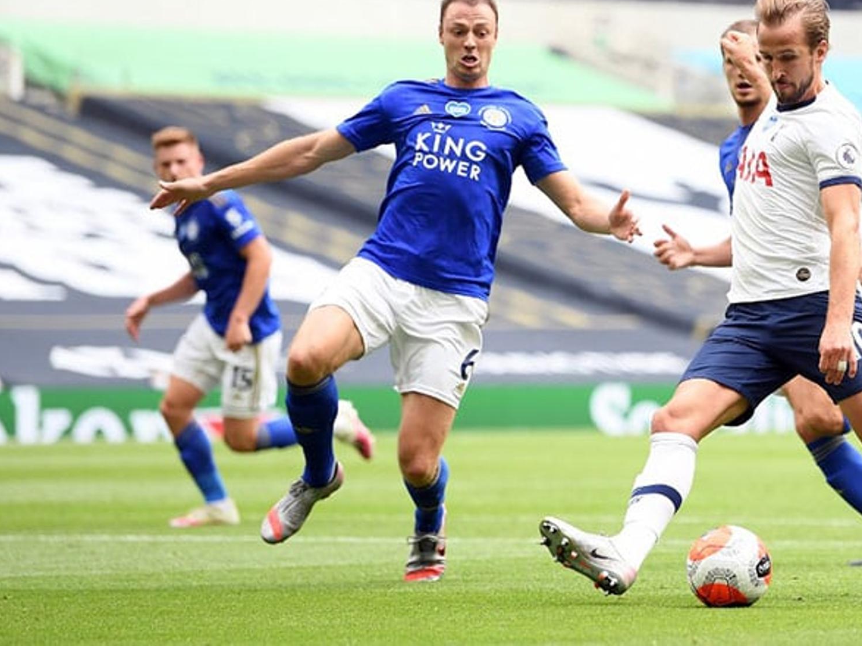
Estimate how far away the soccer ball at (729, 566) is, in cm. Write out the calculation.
Opposite edges: (685, 566), (772, 566)
Physical size ≈ 30.1 cm
Size in the image = 772 − 685 = 87 px
Focal length ≈ 4120 px
Depth = focal length × physical size / size in the image = 4120 × 30.1 / 87 = 1425.4 cm
